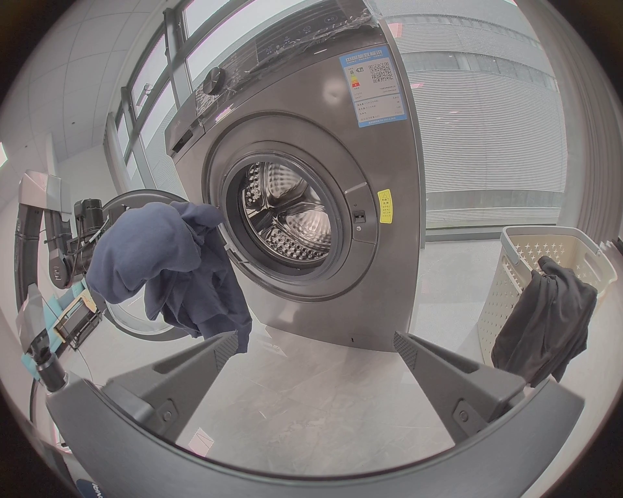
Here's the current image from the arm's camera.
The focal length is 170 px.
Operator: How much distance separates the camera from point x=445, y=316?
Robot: approx. 493 millimeters
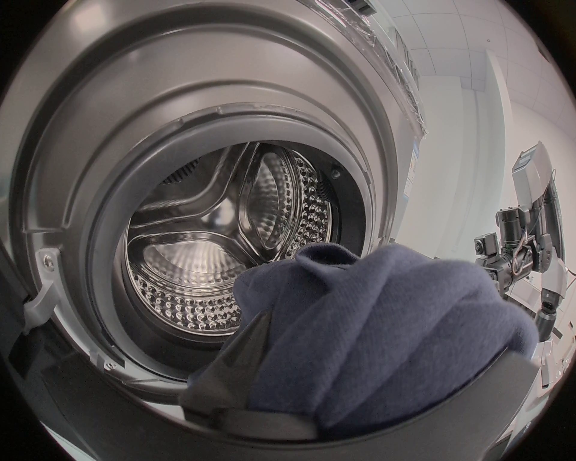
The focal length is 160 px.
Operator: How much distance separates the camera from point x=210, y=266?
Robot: approx. 400 millimeters
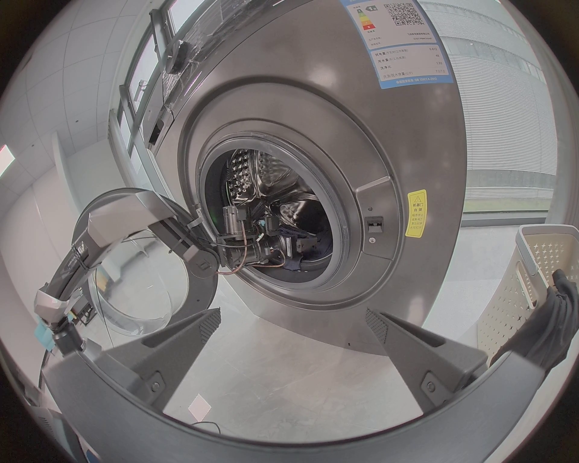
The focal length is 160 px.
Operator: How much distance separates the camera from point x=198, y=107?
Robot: approx. 179 millimeters
